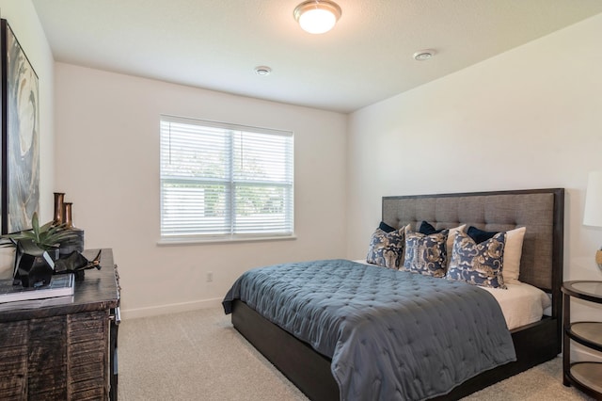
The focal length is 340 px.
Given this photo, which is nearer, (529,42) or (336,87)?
(529,42)

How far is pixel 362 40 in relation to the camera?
2828 mm

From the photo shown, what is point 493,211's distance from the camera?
3.05m

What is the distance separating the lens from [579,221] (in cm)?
257

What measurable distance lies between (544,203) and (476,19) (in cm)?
152

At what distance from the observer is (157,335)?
3150 mm

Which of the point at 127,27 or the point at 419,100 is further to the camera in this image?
the point at 419,100

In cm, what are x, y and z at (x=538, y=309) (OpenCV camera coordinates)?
(183, 84, 261)

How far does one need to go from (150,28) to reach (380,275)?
2.75 m

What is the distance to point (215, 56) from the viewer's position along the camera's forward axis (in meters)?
3.12

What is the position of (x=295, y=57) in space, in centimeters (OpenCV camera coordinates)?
(-5, -133, 316)

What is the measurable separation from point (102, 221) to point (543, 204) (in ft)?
13.4

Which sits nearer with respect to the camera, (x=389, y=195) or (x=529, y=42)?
(x=529, y=42)

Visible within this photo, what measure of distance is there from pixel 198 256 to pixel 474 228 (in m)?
2.96

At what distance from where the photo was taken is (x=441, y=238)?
3104 millimetres

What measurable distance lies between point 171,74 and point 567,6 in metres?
3.46

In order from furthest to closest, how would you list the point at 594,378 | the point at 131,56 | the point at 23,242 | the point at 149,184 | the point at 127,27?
the point at 149,184 > the point at 131,56 > the point at 127,27 > the point at 594,378 > the point at 23,242

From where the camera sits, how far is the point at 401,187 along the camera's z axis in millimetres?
4168

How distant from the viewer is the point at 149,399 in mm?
2137

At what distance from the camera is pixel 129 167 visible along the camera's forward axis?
3.65 m

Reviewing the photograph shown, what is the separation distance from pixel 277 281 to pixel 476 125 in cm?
244

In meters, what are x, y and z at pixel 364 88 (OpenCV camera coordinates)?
(0.74, -1.32, 3.96)

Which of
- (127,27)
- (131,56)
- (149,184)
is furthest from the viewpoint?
(149,184)
